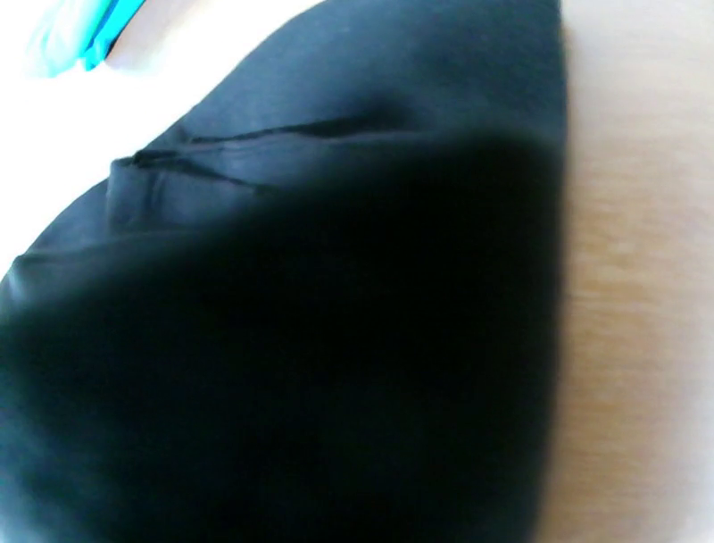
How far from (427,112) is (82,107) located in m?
0.296

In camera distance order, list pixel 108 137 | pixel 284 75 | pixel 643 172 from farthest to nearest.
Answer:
pixel 108 137 → pixel 284 75 → pixel 643 172

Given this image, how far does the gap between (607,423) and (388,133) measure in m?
0.072

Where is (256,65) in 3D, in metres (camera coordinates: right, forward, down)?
(-0.026, 0.091, -0.067)

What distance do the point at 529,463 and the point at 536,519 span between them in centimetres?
1.5

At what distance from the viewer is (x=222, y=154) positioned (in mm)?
102

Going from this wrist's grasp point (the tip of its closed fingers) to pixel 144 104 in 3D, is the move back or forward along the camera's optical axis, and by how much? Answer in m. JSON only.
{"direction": "forward", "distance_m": 0.045}

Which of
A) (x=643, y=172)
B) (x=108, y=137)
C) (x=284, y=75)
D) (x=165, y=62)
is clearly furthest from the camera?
(x=108, y=137)

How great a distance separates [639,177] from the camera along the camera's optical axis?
0.044 metres

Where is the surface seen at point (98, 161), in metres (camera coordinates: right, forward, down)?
(-0.154, 0.181, -0.083)

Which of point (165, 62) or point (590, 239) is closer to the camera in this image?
point (590, 239)

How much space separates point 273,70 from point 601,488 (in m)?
0.128

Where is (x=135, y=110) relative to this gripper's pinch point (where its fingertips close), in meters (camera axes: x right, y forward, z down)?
(-0.105, 0.052, -0.139)

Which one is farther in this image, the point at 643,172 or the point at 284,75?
the point at 284,75

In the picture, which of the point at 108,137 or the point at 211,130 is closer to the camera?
the point at 211,130

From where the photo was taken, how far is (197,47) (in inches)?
4.19

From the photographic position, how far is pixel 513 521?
0.061 m

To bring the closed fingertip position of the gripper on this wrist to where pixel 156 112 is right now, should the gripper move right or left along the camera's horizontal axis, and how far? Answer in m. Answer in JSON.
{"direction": "left", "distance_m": 0.082}

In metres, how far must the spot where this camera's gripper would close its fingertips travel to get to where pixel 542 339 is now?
0.060

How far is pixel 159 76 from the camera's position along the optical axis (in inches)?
4.93

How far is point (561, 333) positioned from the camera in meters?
0.057

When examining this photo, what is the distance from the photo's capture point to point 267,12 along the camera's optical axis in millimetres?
84

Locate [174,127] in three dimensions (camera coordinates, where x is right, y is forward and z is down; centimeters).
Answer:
(-6.5, 11.8, -6.3)

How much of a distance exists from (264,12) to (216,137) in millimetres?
44

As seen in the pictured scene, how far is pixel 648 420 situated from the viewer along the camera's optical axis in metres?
0.047

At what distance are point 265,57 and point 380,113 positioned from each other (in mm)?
45

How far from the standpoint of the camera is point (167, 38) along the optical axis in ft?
0.395
